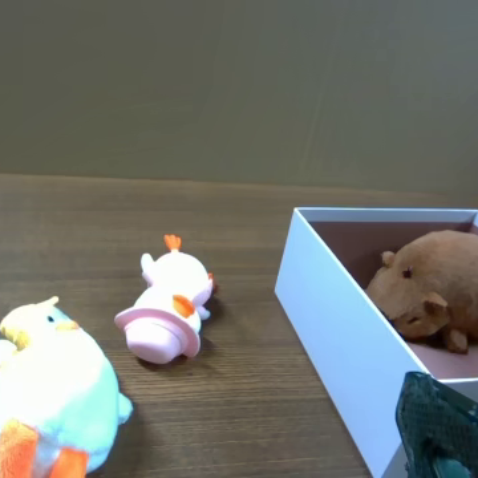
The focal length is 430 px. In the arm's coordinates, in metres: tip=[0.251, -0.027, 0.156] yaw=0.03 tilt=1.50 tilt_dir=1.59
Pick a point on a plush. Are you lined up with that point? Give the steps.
Plush: pixel (445, 284)
Spot straight below the gripper: below the image
Offset right in the image ≈ 0.206 m
Offset up in the image ≈ 0.203 m
Image right, in the arm's axes = (cos(yaw), sin(yaw)) = (cos(0.03), sin(0.03)) = (1.000, 0.030)
Image up, in the arm's axes = (-sin(yaw), cos(yaw)) = (-0.030, 1.000)
Move = offset right · image right + offset up · image up = 0.206 · (1.000, 0.030) + 0.203 · (-0.030, 1.000) = (0.200, 0.209) m
Goal = tip + move = (0.251, -0.027) + (0.200, 0.209) = (0.451, 0.182) m
Distance to move = √(0.200² + 0.209²) = 0.289 m
Lined up (within 0.02 m)? 0.289 ≥ 0.02, so no
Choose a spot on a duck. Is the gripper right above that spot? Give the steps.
Duck: pixel (53, 400)
Spot straight below the gripper: below the image
Offset right in the image ≈ -0.058 m
Offset up in the image ≈ 0.078 m
Image right, in the arm's axes = (cos(yaw), sin(yaw)) = (cos(0.03), sin(0.03)) = (1.000, 0.030)
Image up, in the arm's axes = (-sin(yaw), cos(yaw)) = (-0.030, 1.000)
Move = offset right · image right + offset up · image up = -0.058 · (1.000, 0.030) + 0.078 · (-0.030, 1.000) = (-0.060, 0.076) m
Goal = tip + move = (0.251, -0.027) + (-0.060, 0.076) = (0.191, 0.049) m
Distance to move = √((-0.060)² + 0.076²) = 0.097 m
Lined up (within 0.02 m)? 0.097 ≥ 0.02, so no
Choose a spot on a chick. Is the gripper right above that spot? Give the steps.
Chick: pixel (169, 312)
Spot straight below the gripper: below the image
Offset right in the image ≈ -0.004 m
Offset up in the image ≈ 0.167 m
Image right, in the arm's axes = (cos(yaw), sin(yaw)) = (cos(0.03), sin(0.03)) = (1.000, 0.030)
Image up, in the arm's axes = (-sin(yaw), cos(yaw)) = (-0.030, 1.000)
Move = offset right · image right + offset up · image up = -0.004 · (1.000, 0.030) + 0.167 · (-0.030, 1.000) = (-0.009, 0.167) m
Goal = tip + move = (0.251, -0.027) + (-0.009, 0.167) = (0.242, 0.140) m
Distance to move = √((-0.009)² + 0.167²) = 0.167 m
Lined up (within 0.02 m)? 0.167 ≥ 0.02, so no
